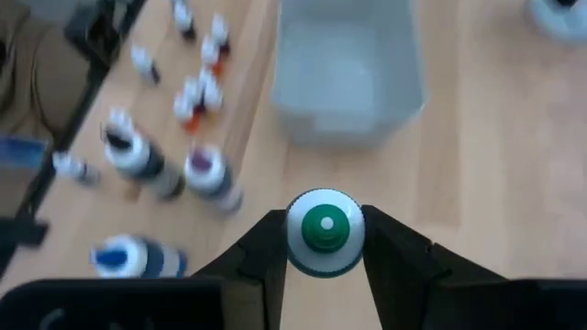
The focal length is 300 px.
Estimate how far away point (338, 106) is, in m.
0.345
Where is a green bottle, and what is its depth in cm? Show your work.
Location: (325, 219)
Edges: (325, 189), (325, 277)
Apparent span = 277 - 189 = 88 px
Real span: about 2.8 cm
Depth = focal length * real span / apparent span = 300 * 2.8 / 88 = 9.5 cm
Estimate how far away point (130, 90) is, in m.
0.344
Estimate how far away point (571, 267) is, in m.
0.291
